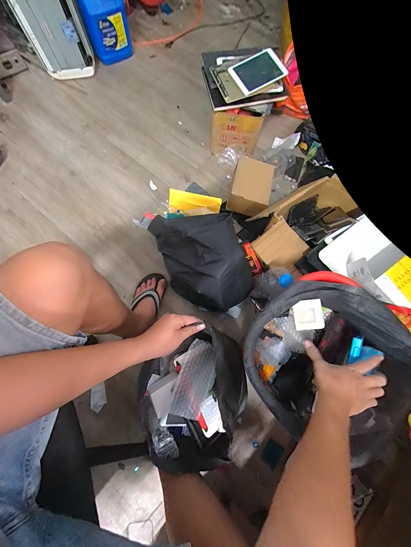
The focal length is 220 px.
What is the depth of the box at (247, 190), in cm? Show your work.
Edge pixels: (258, 160), (243, 215)
Actual size ≈ 23.0 cm
Apparent size = √((258 − 243)² + (215 − 160)²) = 57 px
Depth = focal length × actual size ÷ apparent size = 220 × 23.0 ÷ 57 = 88.8 cm
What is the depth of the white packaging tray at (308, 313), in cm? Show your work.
Edge pixels: (293, 317), (323, 313)
Actual size ≈ 8.3 cm
Apparent size = √((323 − 293)² + (317 − 313)²) = 30 px
Depth = focal length × actual size ÷ apparent size = 220 × 8.3 ÷ 30 = 60.9 cm
